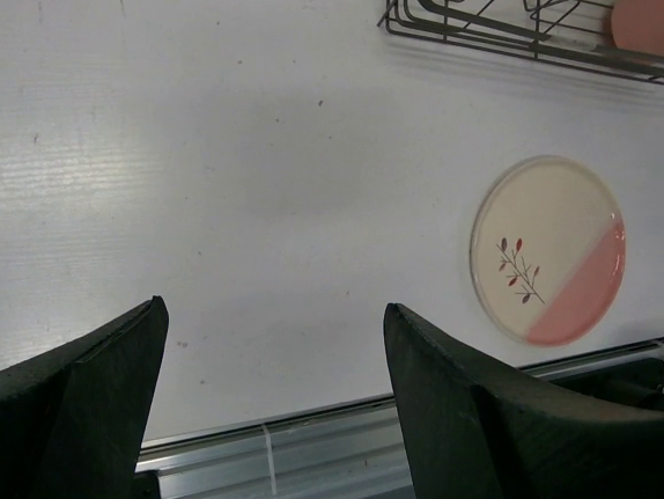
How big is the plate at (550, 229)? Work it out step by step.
Real span ~ 21.2 cm
Edge pixels: (548, 156), (548, 345)
Apparent span = 345 - 156 = 189 px
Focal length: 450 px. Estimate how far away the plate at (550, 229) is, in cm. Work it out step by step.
Depth = focal length * real span / apparent span = 450 * 21.2 / 189 = 50.5 cm
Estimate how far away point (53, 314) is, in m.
0.381
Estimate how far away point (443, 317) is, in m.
0.481
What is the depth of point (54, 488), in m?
0.081
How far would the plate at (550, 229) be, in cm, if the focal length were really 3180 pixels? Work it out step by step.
Depth = focal length * real span / apparent span = 3180 * 21.2 / 189 = 356.7 cm
